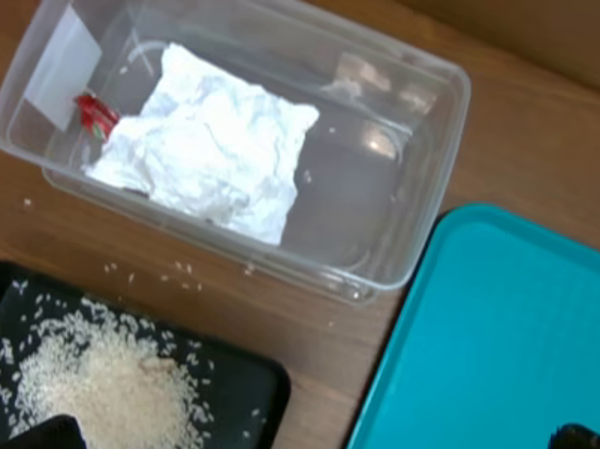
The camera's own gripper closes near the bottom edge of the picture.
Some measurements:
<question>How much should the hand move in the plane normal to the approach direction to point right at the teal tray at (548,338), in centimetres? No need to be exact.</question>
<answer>Aligning the claw with the teal tray at (548,338) in the tool frame takes 21 cm right and 18 cm down.</answer>
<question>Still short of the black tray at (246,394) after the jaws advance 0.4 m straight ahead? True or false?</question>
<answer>false</answer>
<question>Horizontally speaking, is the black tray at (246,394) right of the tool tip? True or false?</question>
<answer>false</answer>
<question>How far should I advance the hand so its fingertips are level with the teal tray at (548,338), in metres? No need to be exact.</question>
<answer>Roughly 0.31 m.</answer>
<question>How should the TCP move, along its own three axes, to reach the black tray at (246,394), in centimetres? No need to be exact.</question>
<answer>It's 6 cm left, 21 cm down and 26 cm forward.</answer>
